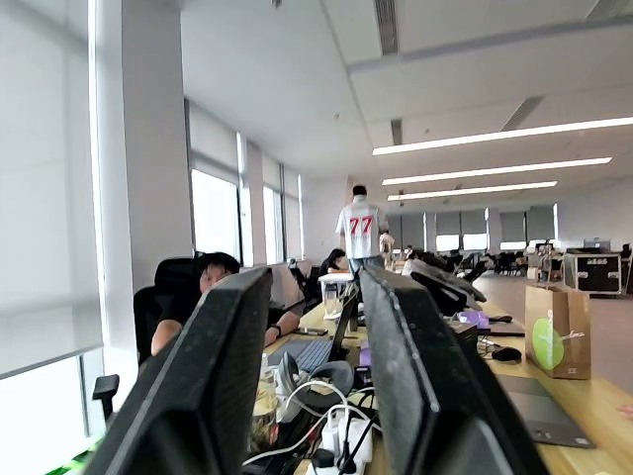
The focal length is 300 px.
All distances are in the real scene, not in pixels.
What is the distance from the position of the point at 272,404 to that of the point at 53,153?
1681 mm

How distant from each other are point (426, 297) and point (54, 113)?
2.049 m

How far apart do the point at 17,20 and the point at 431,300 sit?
6.976 ft

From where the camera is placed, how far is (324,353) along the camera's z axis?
44.20 inches

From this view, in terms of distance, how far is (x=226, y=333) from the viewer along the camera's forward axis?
2.46 inches

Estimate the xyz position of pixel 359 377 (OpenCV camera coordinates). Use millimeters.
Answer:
(120, 341, 842)

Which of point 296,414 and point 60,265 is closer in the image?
point 296,414

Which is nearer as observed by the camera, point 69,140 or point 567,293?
point 567,293

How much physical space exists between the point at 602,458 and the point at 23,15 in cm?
252.9

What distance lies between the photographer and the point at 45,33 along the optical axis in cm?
140.5

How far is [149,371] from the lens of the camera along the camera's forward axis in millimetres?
60

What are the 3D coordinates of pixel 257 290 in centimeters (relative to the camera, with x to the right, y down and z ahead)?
(-1.6, 0.9, 8.1)

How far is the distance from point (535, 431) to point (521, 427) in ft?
2.773

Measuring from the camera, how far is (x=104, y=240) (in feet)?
5.256

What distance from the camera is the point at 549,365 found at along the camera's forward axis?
963mm

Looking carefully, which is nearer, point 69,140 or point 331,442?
point 331,442

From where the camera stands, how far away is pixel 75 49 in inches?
61.10

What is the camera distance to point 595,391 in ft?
2.731

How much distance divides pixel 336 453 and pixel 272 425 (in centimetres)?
13.6

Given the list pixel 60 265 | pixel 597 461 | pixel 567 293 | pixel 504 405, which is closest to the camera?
pixel 504 405

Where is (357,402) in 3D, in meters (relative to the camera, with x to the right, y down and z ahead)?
(0.095, 0.342, 0.702)

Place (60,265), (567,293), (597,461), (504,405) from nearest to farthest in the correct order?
(504,405) → (597,461) → (567,293) → (60,265)

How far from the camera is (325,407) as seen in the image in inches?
25.89
